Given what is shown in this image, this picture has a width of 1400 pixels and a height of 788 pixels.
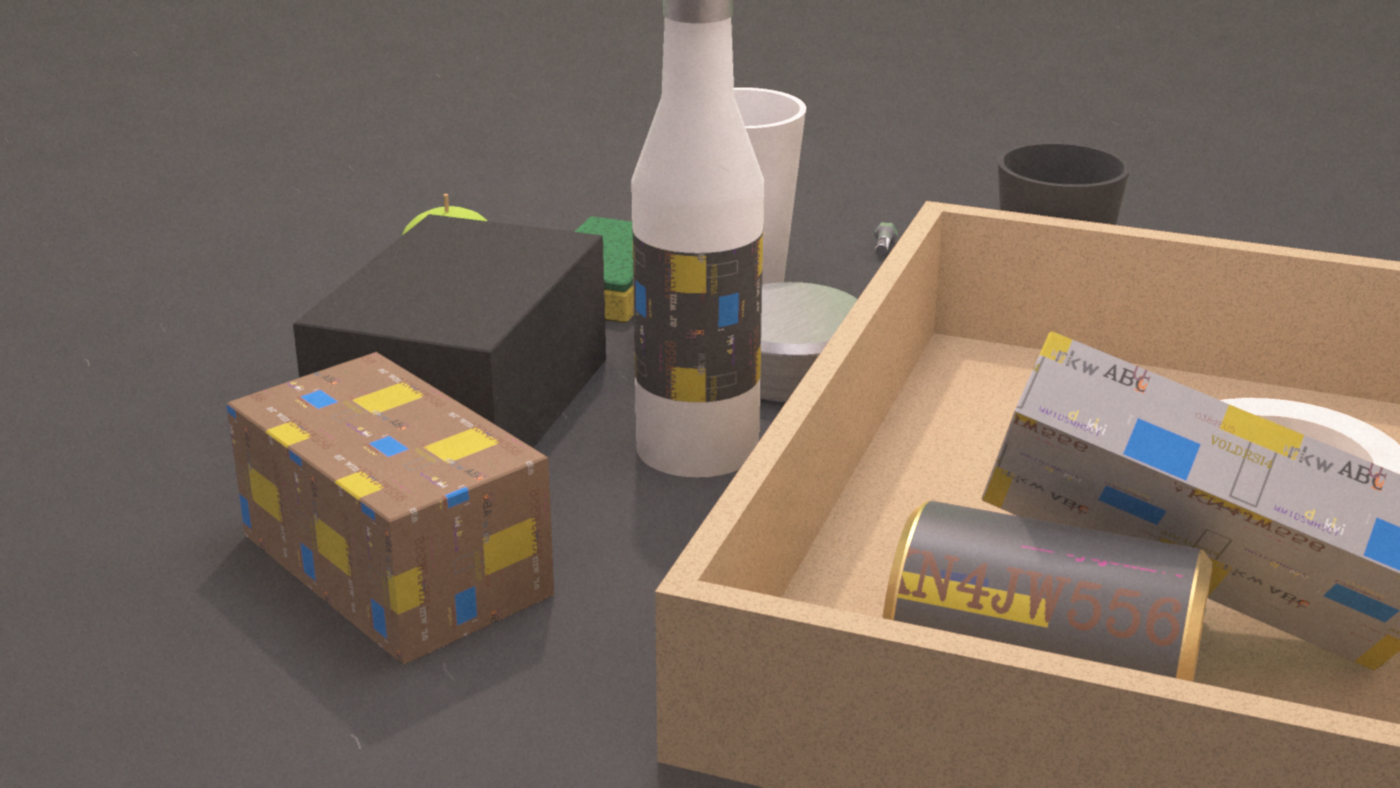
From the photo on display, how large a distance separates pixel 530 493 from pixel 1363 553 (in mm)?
316

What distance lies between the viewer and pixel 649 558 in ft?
2.489

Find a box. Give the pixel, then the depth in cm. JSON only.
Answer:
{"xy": [474, 317], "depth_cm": 80.8}

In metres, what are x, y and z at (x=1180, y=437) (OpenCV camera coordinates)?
(0.173, 0.016, 0.625)

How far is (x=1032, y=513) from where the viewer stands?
2.300 ft

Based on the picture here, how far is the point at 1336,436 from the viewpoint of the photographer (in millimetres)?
804

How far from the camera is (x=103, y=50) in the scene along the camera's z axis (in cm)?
145.1

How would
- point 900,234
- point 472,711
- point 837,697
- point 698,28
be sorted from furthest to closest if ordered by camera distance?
point 900,234, point 698,28, point 472,711, point 837,697

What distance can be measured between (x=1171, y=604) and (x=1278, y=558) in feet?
0.197

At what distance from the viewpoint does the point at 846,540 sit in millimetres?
766

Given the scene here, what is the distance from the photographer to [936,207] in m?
0.928

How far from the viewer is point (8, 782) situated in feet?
2.055

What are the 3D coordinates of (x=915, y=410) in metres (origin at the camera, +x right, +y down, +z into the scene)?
(0.109, 0.008, 0.875)

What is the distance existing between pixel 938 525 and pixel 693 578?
9.6 cm

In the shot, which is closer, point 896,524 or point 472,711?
point 472,711

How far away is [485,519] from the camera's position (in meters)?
0.690

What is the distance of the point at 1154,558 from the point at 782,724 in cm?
14.5

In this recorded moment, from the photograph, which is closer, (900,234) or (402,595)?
(402,595)
